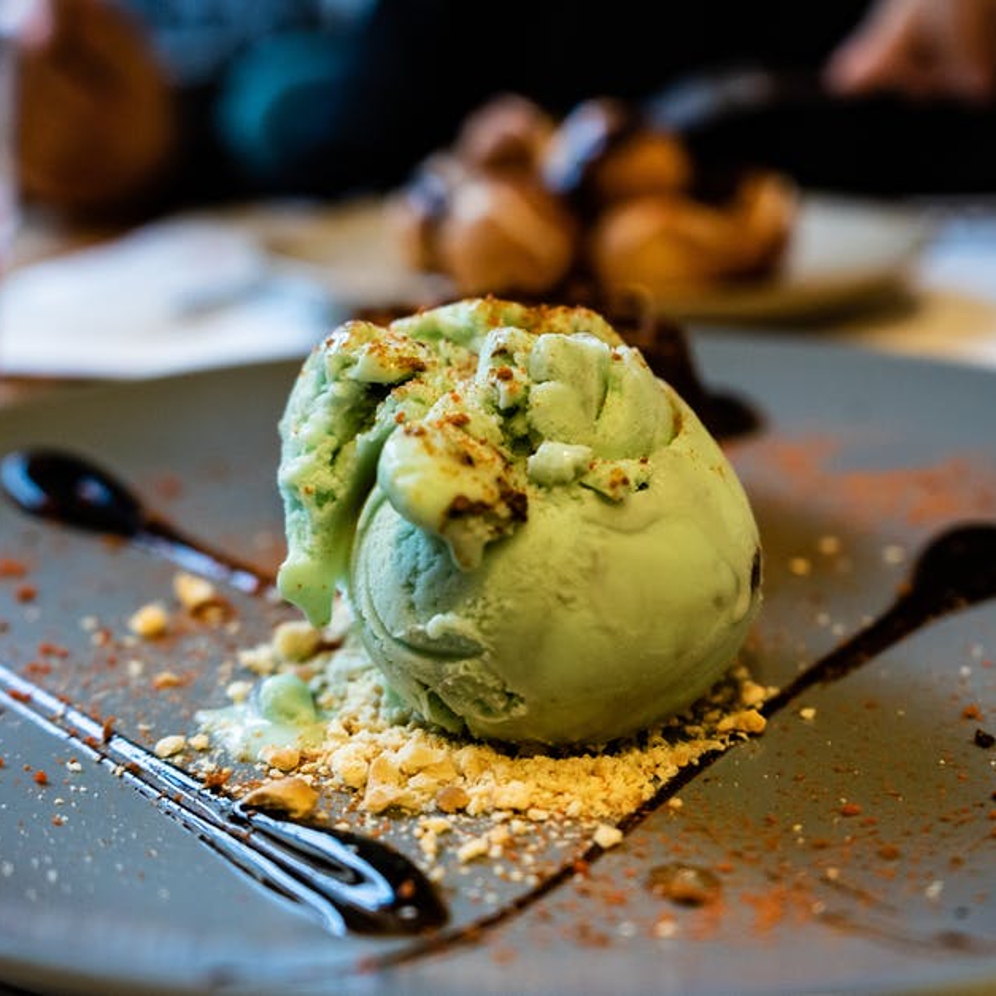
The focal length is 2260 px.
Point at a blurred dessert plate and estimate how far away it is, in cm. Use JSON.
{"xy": [804, 285], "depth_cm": 56.0}
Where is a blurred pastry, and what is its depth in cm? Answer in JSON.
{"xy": [694, 237], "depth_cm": 56.9}
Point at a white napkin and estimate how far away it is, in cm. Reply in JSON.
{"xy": [151, 305], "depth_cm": 61.9}
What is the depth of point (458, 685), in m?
0.370
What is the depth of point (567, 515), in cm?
36.6
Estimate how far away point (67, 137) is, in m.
0.721
